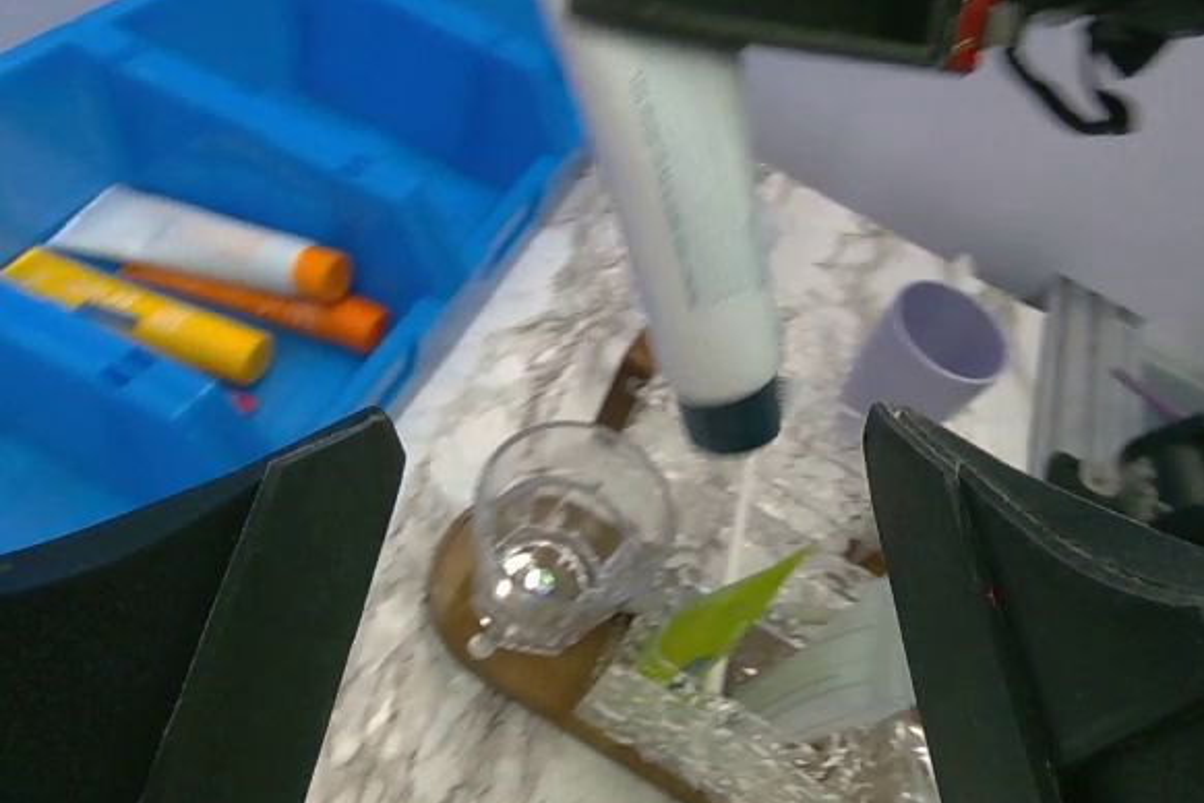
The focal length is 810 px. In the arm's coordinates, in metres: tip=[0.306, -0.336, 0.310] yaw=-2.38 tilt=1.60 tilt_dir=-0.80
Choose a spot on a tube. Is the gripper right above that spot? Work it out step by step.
Tube: at (675, 189)
Spot straight below the gripper: (462, 785)
Gap right in the image ≈ 0.005 m
Gap up in the image ≈ 0.055 m
Image right, in the arm's axes = (cos(yaw), sin(yaw)) = (cos(-2.38), sin(-2.38)) = (-0.724, -0.690)
Image up, in the arm's axes = (-sin(yaw), cos(yaw)) = (0.690, -0.724)
Move = gap right × image right + gap up × image up = 0.005 × (-0.724, -0.690) + 0.055 × (0.690, -0.724) = (0.034, -0.043) m
Target = tip + move = (0.306, -0.336) + (0.034, -0.043) = (0.340, -0.379) m
Length of the move = √(0.034² + (-0.043)²) = 0.055 m
Lined up (within 0.02 m)? 0.055 ≥ 0.02, so no
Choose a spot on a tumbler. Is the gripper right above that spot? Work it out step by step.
Tumbler: at (563, 530)
Spot straight below the gripper: (462, 785)
Gap right in the image ≈ 0.028 m
Gap up in the image ≈ 0.103 m
Image right, in the arm's axes = (cos(yaw), sin(yaw)) = (cos(-2.38), sin(-2.38)) = (-0.724, -0.690)
Image up, in the arm's axes = (-sin(yaw), cos(yaw)) = (0.690, -0.724)
Move = gap right × image right + gap up × image up = 0.028 × (-0.724, -0.690) + 0.103 × (0.690, -0.724) = (0.051, -0.094) m
Target = tip + move = (0.306, -0.336) + (0.051, -0.094) = (0.357, -0.430) m
Length of the move = √(0.051² + (-0.094)²) = 0.107 m
Lined up (within 0.02 m)? 0.107 ≥ 0.02, so no
